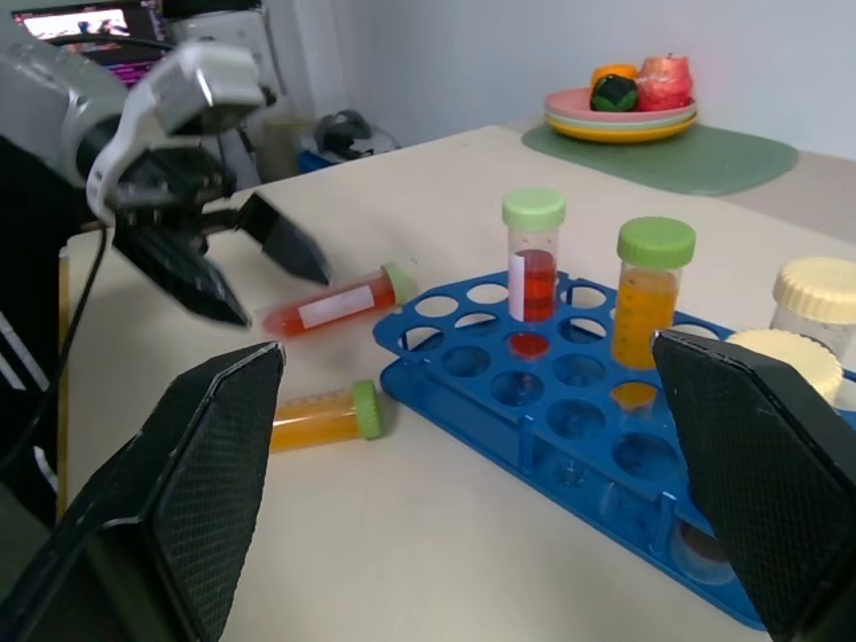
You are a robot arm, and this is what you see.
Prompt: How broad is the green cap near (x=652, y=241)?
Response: 1.3 inches.

